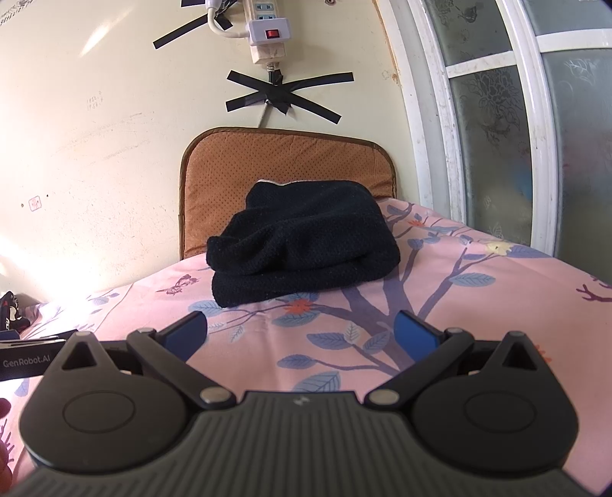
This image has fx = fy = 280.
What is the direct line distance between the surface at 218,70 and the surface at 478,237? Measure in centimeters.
40.7

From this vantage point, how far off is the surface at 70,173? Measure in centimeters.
31.9

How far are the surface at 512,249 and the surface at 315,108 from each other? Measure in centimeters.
33.5

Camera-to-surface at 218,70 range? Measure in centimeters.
34.3

